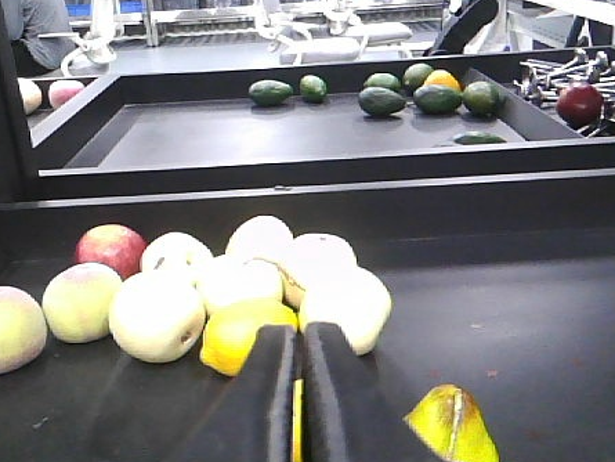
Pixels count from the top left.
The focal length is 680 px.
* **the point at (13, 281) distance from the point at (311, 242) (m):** 0.372
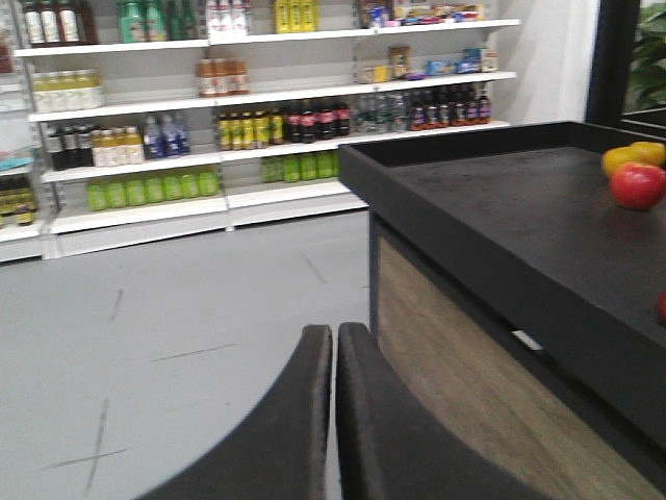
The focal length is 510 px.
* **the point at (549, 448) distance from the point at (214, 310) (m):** 1.528
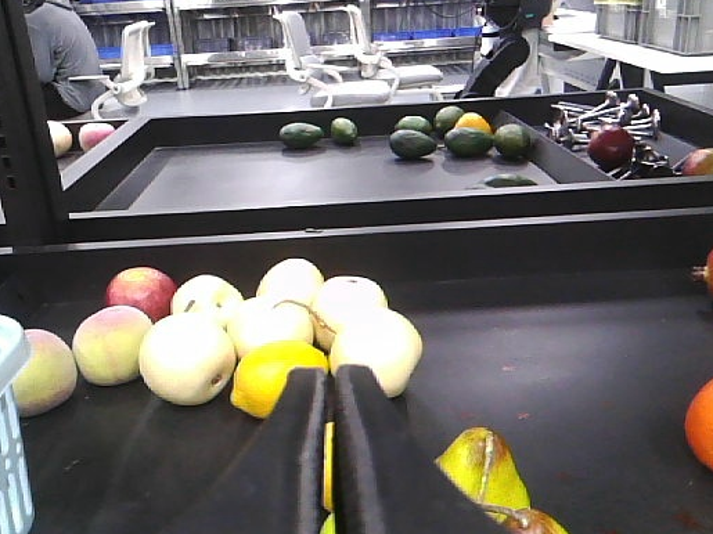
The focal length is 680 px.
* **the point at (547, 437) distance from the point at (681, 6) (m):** 1.890
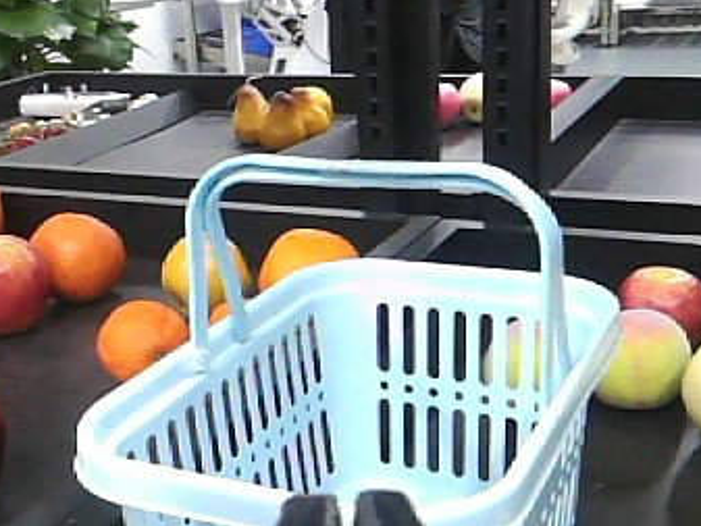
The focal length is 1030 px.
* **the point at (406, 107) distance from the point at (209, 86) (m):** 1.047
